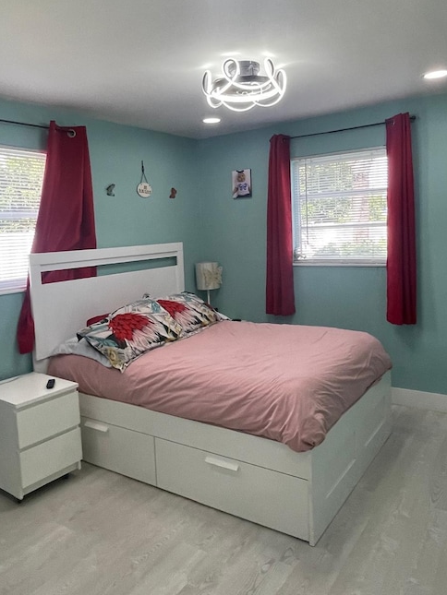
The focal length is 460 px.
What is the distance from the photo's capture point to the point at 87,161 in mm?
3418

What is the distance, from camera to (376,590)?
1.98 m

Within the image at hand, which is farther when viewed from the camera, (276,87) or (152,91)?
(152,91)

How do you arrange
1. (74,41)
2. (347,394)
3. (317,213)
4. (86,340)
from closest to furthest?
(74,41)
(347,394)
(86,340)
(317,213)

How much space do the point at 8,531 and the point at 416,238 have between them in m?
3.32

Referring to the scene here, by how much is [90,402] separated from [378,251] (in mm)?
2539

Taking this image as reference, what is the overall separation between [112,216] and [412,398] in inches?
114

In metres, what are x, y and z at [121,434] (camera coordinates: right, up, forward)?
(-0.63, -0.84, 2.95)

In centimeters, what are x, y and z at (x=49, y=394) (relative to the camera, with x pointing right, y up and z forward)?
(-102, -56, 278)

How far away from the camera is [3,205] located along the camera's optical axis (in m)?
3.08

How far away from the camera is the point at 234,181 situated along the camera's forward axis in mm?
4519

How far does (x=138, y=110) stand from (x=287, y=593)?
317cm

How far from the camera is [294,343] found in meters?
3.21

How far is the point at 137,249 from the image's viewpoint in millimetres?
3990

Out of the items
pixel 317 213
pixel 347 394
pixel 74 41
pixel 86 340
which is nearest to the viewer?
pixel 74 41

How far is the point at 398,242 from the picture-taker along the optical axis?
3.58 metres

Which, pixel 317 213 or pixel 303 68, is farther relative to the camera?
pixel 317 213

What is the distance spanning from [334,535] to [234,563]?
52 cm

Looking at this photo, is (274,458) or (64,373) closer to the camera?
(274,458)

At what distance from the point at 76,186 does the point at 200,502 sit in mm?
2284

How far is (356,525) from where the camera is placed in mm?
2407

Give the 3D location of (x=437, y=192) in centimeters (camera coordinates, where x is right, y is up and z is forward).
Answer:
(164, 81, 351)

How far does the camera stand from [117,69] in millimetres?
2581
